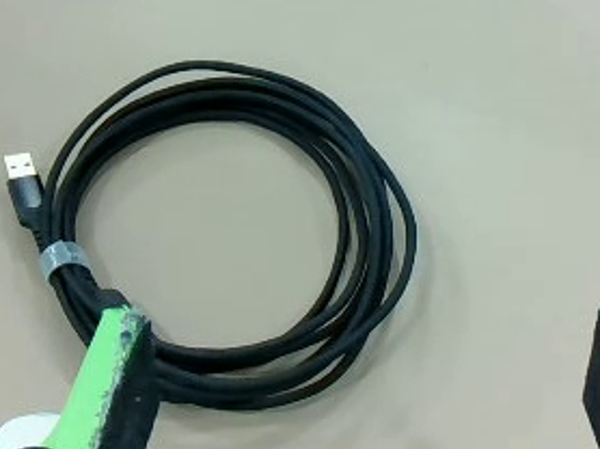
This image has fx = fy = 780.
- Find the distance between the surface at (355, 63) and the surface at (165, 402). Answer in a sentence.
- The surface at (355, 63) and the surface at (165, 402) are 0.185 m apart.
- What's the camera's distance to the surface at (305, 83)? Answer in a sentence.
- Looking through the camera, the surface at (305, 83) is about 0.364 m away.
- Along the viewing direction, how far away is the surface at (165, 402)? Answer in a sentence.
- The z-distance from the camera to the surface at (165, 402) is 0.285 m.
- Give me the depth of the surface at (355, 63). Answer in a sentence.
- The surface at (355, 63) appears at a camera distance of 0.372 m.
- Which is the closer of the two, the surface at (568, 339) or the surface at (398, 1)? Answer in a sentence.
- Checking the surface at (568, 339) against the surface at (398, 1), the one with less depth is the surface at (568, 339).
